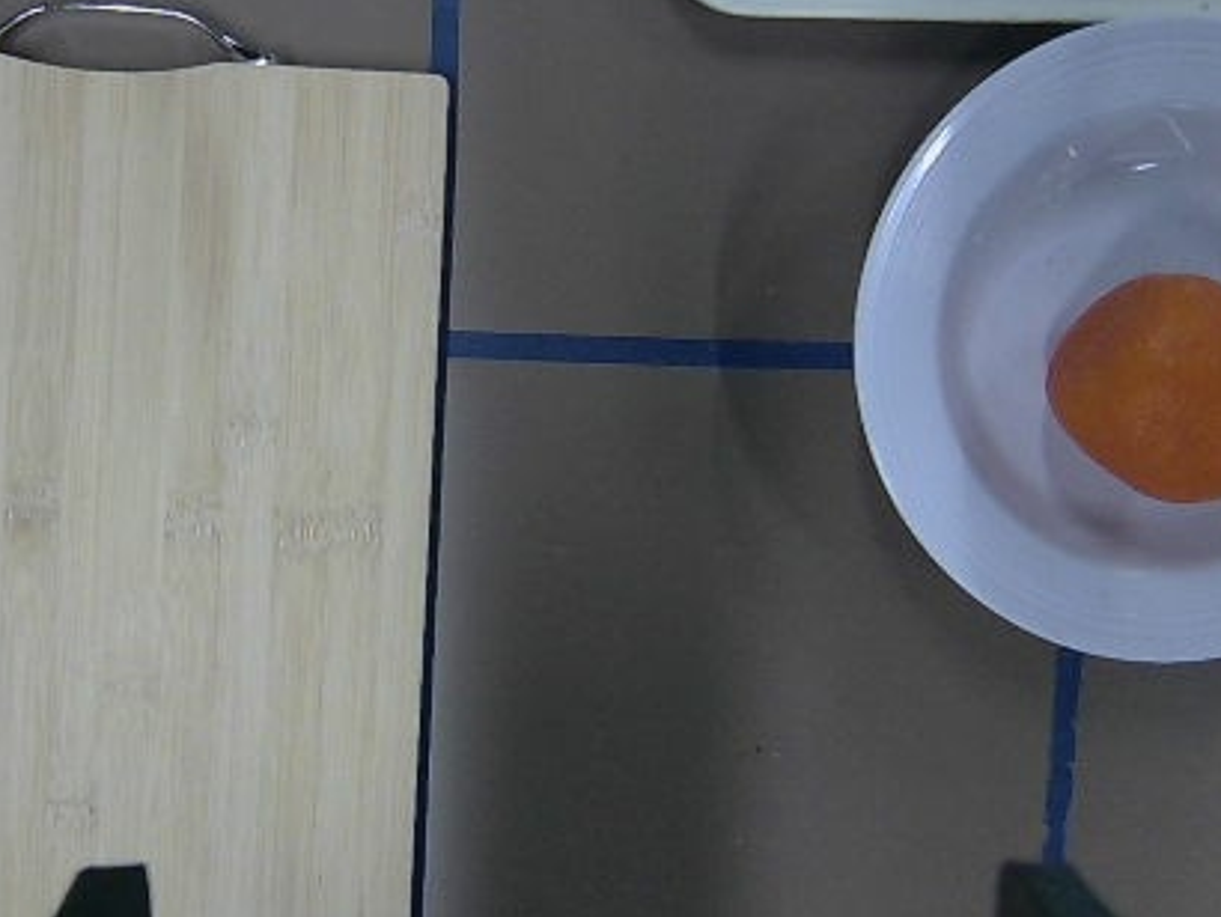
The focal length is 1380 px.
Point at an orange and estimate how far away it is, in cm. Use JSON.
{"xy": [1171, 376], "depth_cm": 44.2}
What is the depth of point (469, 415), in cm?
50.2
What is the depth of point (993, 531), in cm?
48.4
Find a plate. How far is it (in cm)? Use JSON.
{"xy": [1151, 144], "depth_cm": 48.5}
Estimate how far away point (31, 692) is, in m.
0.49
